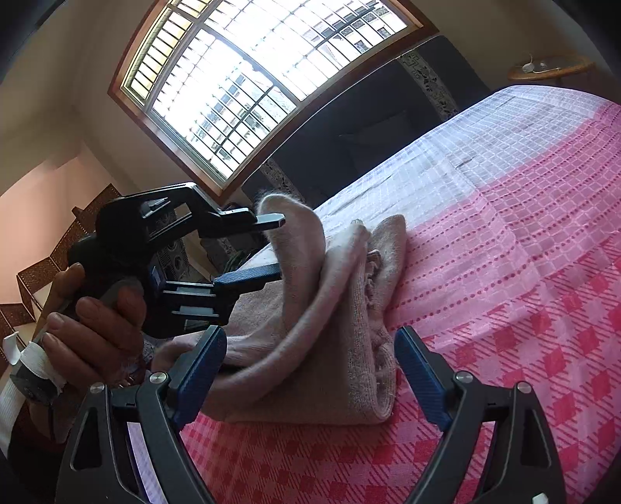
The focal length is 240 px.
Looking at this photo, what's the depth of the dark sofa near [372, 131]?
Around 96.9 cm

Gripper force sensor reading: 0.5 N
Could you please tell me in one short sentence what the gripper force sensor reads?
The gripper force sensor reads 0.5 N.

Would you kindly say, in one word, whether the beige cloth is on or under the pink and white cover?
On

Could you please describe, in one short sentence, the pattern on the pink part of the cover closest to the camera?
It has a checked pattern in darker and lighter pink.

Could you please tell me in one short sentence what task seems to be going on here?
A soft beige-pink cloth seems to be being folded with hand-held grippers.

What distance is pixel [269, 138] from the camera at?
Around 140.8 cm

